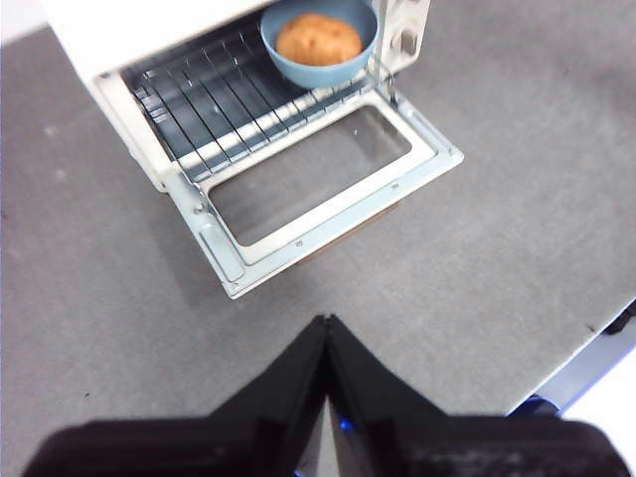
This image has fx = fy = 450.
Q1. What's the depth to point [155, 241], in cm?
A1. about 50.9 cm

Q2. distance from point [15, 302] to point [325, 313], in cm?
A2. about 33.0 cm

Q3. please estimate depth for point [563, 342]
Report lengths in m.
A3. about 0.452 m

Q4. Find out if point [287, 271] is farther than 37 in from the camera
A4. no

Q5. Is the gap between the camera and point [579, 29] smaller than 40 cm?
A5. no

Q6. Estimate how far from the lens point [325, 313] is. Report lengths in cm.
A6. about 47.1 cm

